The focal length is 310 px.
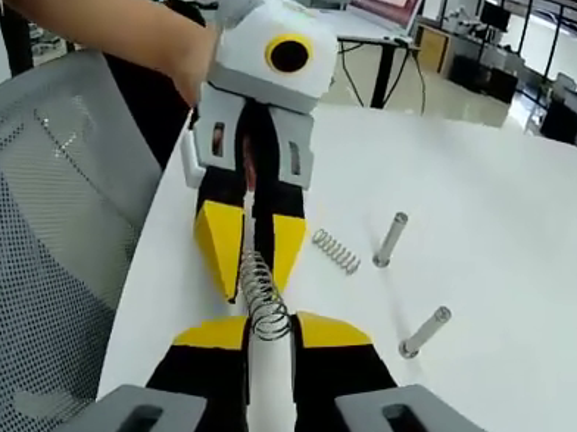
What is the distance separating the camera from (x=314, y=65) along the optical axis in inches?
6.63

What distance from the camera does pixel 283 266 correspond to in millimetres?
160

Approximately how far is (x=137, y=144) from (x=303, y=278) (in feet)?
0.786

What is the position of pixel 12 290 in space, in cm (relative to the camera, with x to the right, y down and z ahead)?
(-19.0, 6.0, 15.0)

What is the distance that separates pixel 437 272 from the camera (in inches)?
11.21

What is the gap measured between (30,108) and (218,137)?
17.2cm

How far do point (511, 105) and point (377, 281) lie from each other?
5.053 metres

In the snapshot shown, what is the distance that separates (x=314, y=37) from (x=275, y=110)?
58 mm

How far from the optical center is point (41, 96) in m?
0.188

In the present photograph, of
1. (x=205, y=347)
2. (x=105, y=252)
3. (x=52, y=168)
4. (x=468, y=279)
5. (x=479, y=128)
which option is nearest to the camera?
(x=205, y=347)

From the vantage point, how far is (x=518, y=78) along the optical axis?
3589mm

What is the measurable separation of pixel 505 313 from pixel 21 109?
0.475m

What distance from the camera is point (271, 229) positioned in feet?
0.554

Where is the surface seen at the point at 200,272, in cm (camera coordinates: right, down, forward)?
(-7.4, 4.9, 25.6)

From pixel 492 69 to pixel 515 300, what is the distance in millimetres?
4792

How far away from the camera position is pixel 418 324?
239 mm

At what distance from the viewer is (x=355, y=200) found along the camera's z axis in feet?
1.180

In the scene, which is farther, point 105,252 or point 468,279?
point 468,279

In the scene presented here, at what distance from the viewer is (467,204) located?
1.251ft

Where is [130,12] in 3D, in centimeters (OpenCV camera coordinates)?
(-13.4, -17.3, 19.9)

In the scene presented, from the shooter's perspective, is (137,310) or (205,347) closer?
(205,347)

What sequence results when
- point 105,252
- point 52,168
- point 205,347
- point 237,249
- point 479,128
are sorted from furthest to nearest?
point 479,128 → point 105,252 → point 52,168 → point 237,249 → point 205,347

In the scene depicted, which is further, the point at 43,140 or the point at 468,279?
the point at 468,279
